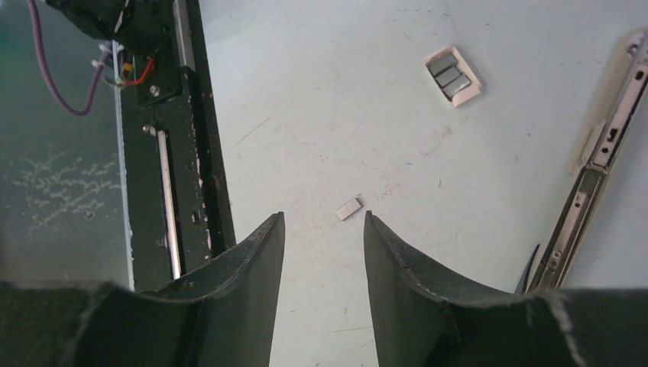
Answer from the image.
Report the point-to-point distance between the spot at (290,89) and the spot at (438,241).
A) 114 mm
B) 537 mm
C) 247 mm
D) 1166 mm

C) 247 mm

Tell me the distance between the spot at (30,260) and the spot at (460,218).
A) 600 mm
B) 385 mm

A) 600 mm

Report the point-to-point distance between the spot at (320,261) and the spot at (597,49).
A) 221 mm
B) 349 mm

B) 349 mm

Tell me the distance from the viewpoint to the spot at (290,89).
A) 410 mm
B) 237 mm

A) 410 mm

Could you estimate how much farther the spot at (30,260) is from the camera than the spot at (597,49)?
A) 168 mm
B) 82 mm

A) 168 mm

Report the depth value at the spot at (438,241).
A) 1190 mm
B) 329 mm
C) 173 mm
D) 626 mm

B) 329 mm

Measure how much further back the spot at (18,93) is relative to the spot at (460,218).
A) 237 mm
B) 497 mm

A) 237 mm

